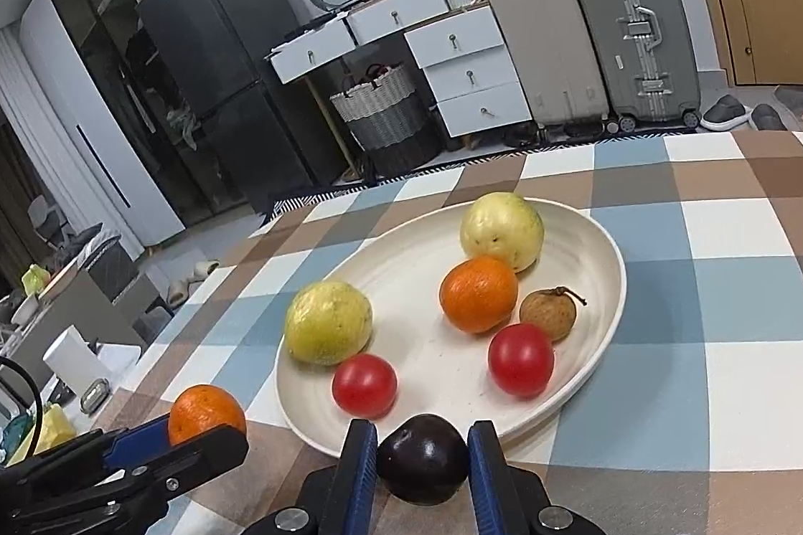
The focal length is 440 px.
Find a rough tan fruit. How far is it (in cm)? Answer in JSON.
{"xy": [549, 310], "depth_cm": 20.5}
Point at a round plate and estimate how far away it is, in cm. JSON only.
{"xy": [401, 268], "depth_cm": 32.4}
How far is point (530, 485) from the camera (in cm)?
9.4
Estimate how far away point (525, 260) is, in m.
0.252
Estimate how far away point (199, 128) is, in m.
2.536
